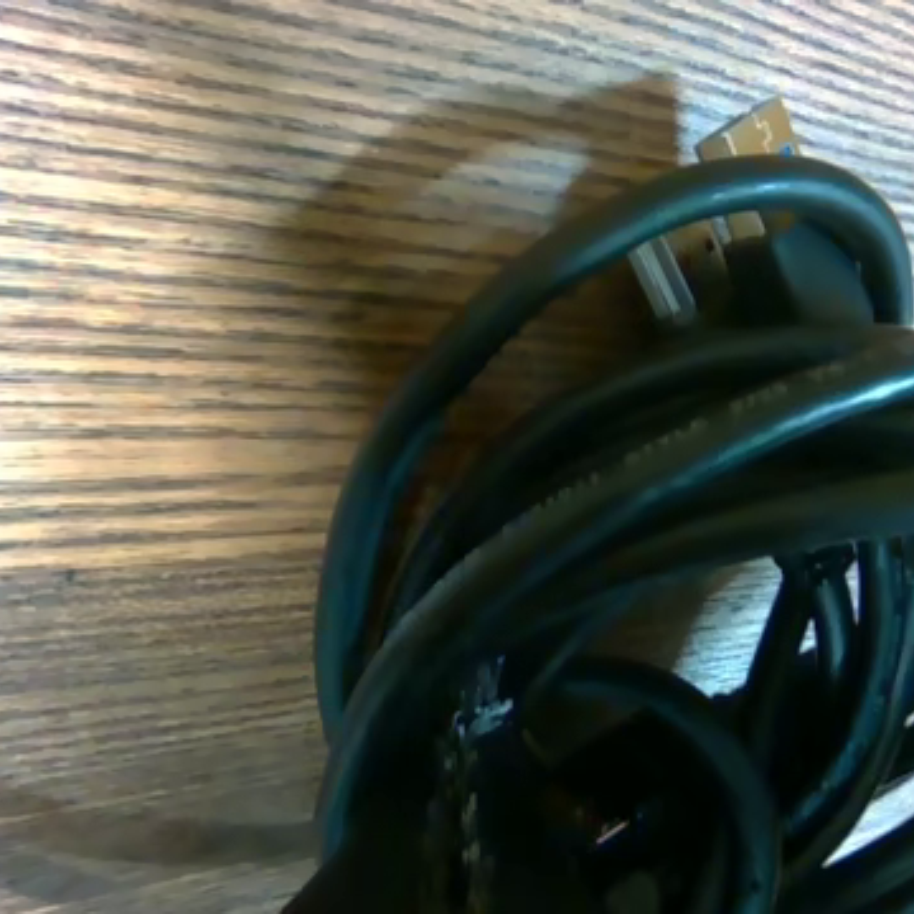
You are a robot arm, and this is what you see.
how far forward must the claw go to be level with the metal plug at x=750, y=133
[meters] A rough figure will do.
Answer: The remaining forward travel before the fingers are even with the metal plug at x=750, y=133 is 0.04 m.
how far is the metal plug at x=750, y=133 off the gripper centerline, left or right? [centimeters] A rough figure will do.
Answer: Measured sideways from the fingers, the position of the metal plug at x=750, y=133 is 4 cm to the right.
